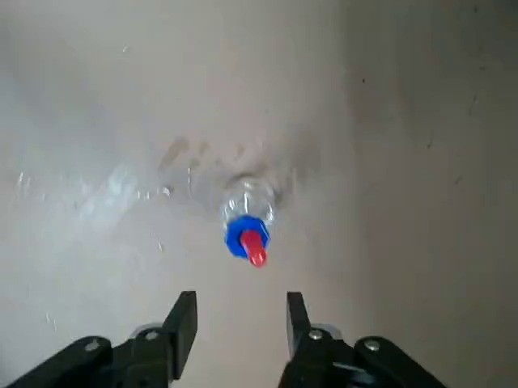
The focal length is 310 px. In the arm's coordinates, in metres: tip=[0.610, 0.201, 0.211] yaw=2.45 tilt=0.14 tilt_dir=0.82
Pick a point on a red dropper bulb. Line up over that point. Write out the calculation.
Red dropper bulb: pixel (251, 240)
Going straight down, the gripper lands at: (250, 236)
Gap right in the picture ≈ 0.001 m
Gap up in the picture ≈ -0.002 m
Picture right, in the arm's axes = (cos(yaw), sin(yaw)) = (cos(2.45), sin(2.45)) = (-0.770, 0.638)
Picture up, in the arm's axes = (-sin(yaw), cos(yaw)) = (-0.638, -0.770)
Move = gap right × picture right + gap up × picture up = 0.001 × (-0.770, 0.638) + (-0.002) × (-0.638, -0.770) = (0.001, 0.002) m
New position = tip + move = (0.610, 0.201) + (0.001, 0.002) = (0.611, 0.203) m
Distance to move = √(0.001² + 0.002²) = 0.002 m
Lined up to begin with (within 0.02 m)? 0.002 < 0.02, so yes
